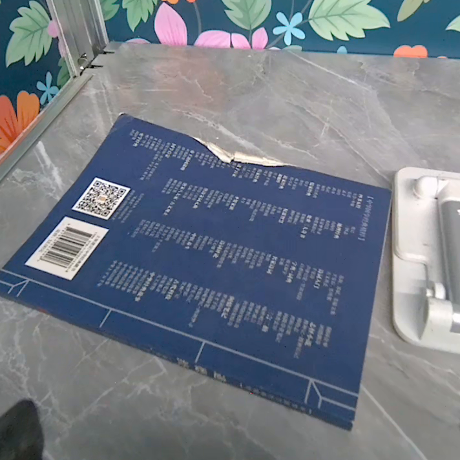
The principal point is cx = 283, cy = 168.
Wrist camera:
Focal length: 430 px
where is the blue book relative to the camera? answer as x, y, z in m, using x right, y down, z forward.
(-0.026, 0.040, 0.225)
